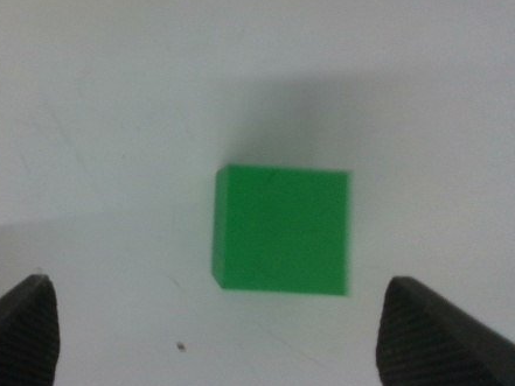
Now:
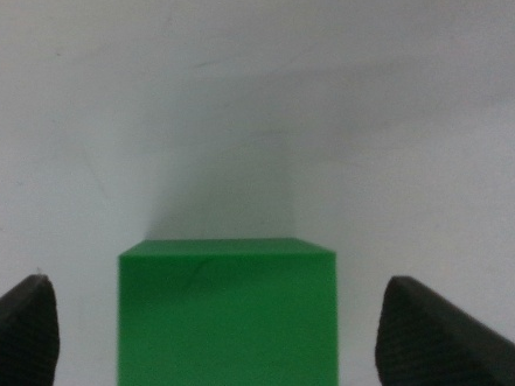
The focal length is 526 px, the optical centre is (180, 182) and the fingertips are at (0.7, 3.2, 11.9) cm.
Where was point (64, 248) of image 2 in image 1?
[166, 174]
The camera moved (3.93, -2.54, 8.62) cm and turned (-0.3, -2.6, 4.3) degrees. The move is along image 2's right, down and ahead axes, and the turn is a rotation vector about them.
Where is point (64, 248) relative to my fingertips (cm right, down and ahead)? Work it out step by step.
Match in image 1: (166, 174)
Lens distortion: small
Without the rotation = (166, 174) rotated by (0.3, 2.6, -4.3) degrees = (189, 171)
Disparity in x = 189 - 64 = 125 px
Pixels from centre = 189 - 180 = 9 px
Depth = (focal length * move right - pixels from centre * move ahead) / disparity = (526 * 3.93 - 9 * 8.62) / 125 = (2067.18 - 77.58) / 125 = 1989.6 / 125 = 15.9 cm
Right of the camera = (x - centre x) * depth / focal length = (64 - 180) * 15.9 / 526 = -3.5 cm
Down from the camera = (y - centre y) * depth / focal length = (248 - 182) * 15.9 / 526 = 2.0 cm
Offset = (right, down, depth) - fingertips = (-3.5, 2.0, 15.9) - (0.7, 3.2, 11.9) = (-4.2, -1.2, 4.0) cm
Between the fingers? no
